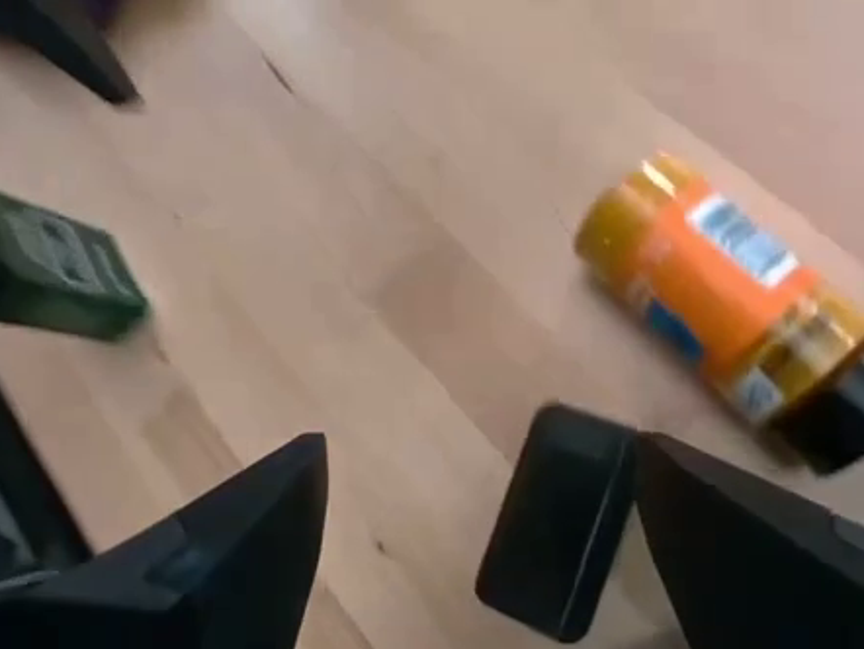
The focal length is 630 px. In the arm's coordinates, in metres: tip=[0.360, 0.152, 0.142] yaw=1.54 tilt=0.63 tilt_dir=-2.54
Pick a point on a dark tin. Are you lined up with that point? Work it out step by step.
Dark tin: at (556, 517)
Going straight down, the gripper lands at: (573, 445)
Gap right in the image: about -0.005 m
Gap up in the image: about -0.019 m
Image right, in the arm's axes = (cos(yaw), sin(yaw)) = (cos(1.54), sin(1.54)) = (0.031, 1.000)
Image up, in the arm's axes = (-sin(yaw), cos(yaw)) = (-1.000, 0.031)
Move = gap right * image right + gap up * image up = -0.005 * (0.031, 1.000) + (-0.019) * (-1.000, 0.031) = (0.019, -0.006) m
New position = tip + move = (0.360, 0.152) + (0.019, -0.006) = (0.379, 0.146) m
Length of the move = sqrt(0.019^2 + (-0.006)^2) = 0.01992 m
Lined up (within 0.02 m)? 0.01992 < 0.02, so yes
